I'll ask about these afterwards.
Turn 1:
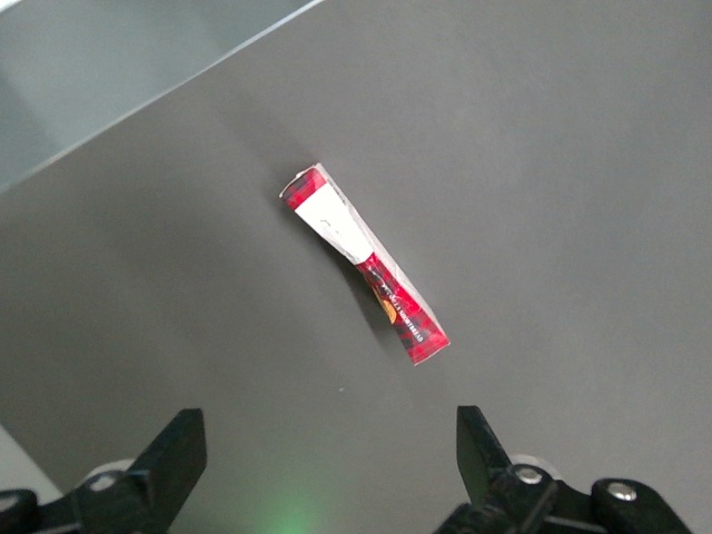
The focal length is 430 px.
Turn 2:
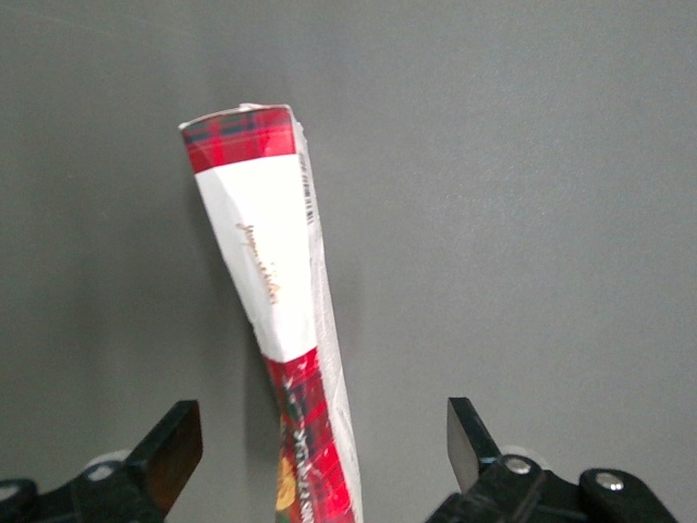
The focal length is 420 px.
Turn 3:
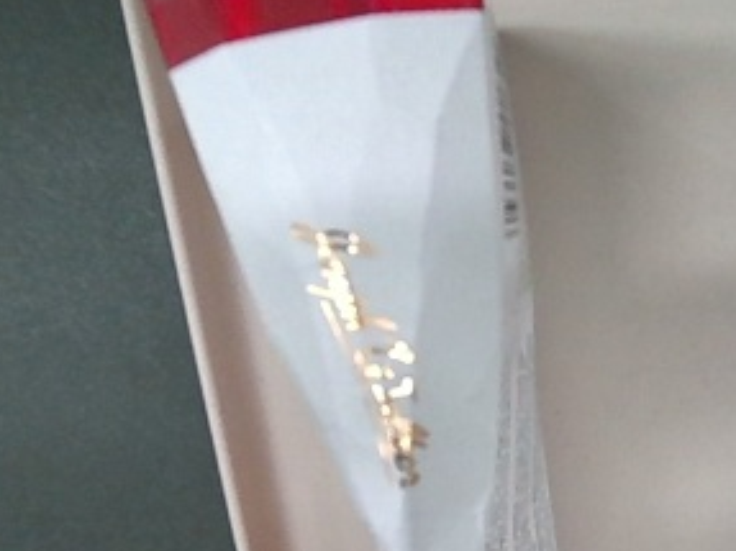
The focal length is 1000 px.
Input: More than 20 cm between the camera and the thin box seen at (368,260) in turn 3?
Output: no
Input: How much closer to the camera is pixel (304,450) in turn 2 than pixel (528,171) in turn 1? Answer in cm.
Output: 31 cm
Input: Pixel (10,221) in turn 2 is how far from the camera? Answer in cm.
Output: 26 cm
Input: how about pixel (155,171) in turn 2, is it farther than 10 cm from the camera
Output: yes
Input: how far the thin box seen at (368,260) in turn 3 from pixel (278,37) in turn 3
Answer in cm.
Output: 3 cm
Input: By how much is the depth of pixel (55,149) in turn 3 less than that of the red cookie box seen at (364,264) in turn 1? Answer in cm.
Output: 15 cm
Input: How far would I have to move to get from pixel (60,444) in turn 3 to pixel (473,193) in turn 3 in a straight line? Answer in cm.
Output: 15 cm
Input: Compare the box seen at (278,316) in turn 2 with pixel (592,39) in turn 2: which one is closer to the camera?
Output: the box seen at (278,316) in turn 2
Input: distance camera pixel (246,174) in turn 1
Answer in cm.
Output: 47 cm
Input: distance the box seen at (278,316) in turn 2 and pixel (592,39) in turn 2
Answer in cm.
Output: 24 cm
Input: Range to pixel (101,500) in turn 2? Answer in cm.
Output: 9 cm
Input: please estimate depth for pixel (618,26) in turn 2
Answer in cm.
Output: 24 cm
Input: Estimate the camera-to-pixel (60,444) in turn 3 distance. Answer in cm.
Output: 25 cm
